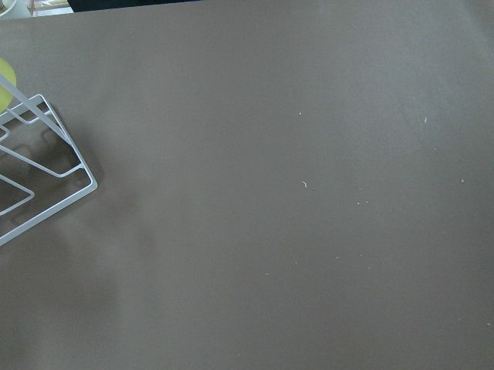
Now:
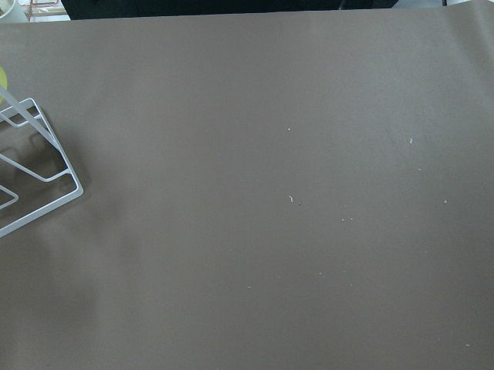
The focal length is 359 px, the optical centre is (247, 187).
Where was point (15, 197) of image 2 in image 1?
[30, 194]
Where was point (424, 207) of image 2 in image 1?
[441, 187]
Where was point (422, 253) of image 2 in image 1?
[440, 234]
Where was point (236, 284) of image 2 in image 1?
[254, 272]
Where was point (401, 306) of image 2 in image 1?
[420, 287]
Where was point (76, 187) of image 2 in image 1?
[90, 182]
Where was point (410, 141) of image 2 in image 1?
[424, 120]
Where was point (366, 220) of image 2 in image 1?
[382, 202]
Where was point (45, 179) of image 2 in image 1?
[59, 174]
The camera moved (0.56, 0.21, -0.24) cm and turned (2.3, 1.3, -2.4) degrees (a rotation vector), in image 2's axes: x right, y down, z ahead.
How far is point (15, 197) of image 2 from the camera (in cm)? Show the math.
Match in image 1: (30, 194)
Lens distortion: small
Corrected for the turn = (30, 194) rotated by (-2.3, -1.3, 2.4) degrees = (18, 199)
Parallax in x = 18 - 15 = 3 px, too small to triangulate
Depth by eye: about 37.6 cm
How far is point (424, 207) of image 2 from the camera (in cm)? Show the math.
Match in image 1: (441, 187)
Lens distortion: small
Corrected for the turn = (441, 187) rotated by (-2.3, -1.3, 2.4) degrees = (430, 209)
Parallax in x = 430 - 424 = 6 px, too small to triangulate
Depth by eye: about 40.3 cm
